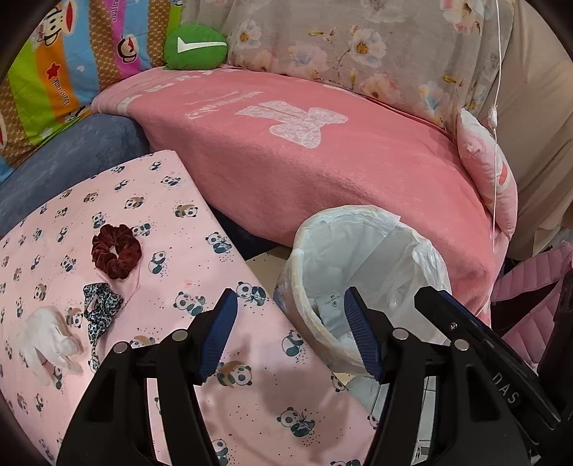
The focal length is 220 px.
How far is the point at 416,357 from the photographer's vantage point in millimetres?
61

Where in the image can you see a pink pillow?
[486, 171]

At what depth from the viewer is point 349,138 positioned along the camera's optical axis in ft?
1.47

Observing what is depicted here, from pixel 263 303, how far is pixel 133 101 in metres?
0.73

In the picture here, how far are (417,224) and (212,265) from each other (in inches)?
12.66

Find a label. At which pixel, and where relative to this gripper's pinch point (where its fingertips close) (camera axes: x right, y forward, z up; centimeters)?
(328, 312), offset (7.0, 26.8, -11.1)

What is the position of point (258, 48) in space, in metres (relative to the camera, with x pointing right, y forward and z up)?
(-0.160, 0.765, 0.887)

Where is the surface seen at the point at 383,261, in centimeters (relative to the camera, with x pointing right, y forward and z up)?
(16.9, 38.1, -4.9)

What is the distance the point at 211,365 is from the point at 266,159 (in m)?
0.36

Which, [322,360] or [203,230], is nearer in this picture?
[322,360]

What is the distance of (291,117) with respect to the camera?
462mm

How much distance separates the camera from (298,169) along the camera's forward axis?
1.220ft

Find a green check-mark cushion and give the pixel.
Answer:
[195,46]

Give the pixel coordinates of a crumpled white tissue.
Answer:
(49, 341)

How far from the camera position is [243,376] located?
0.17 metres

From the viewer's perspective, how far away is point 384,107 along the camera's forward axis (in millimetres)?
761

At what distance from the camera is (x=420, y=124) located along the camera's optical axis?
0.68 m

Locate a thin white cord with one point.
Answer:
[496, 143]

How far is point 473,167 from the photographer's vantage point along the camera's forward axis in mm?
454

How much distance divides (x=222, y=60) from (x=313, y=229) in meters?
1.13

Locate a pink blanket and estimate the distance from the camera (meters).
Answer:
[322,161], 0.364 meters

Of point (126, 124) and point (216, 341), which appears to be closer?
point (216, 341)

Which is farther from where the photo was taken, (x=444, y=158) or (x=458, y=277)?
(x=444, y=158)
